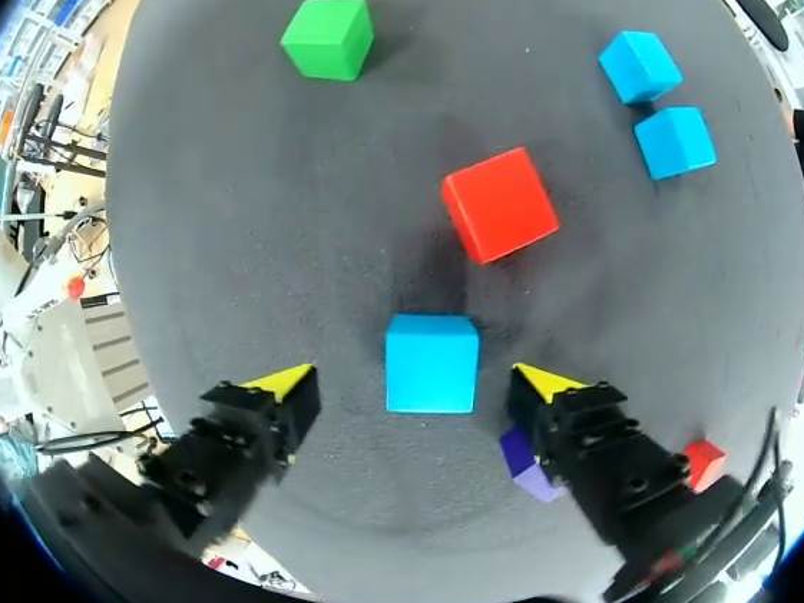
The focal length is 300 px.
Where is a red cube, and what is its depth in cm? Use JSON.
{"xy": [496, 199], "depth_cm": 9.0}
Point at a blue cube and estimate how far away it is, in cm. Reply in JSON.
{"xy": [433, 350], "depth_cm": 9.0}
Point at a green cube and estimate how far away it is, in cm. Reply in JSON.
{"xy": [327, 39], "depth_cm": 9.0}
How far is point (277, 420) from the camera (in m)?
0.068
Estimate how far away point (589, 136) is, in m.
0.118
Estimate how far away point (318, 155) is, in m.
0.120
